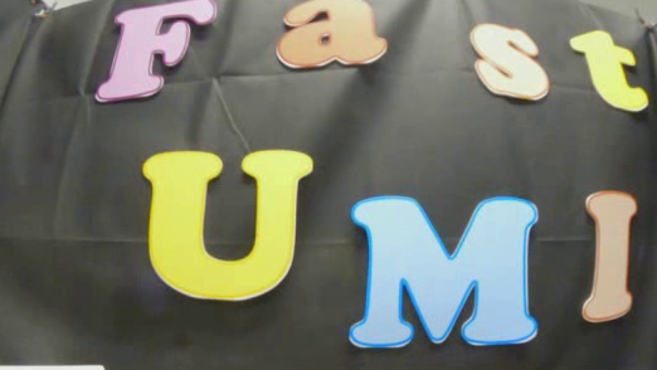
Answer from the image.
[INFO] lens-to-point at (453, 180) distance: 0.767 meters
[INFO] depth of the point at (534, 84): 0.821 meters
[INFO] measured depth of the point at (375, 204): 0.758 meters
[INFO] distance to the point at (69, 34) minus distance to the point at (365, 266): 0.205 meters
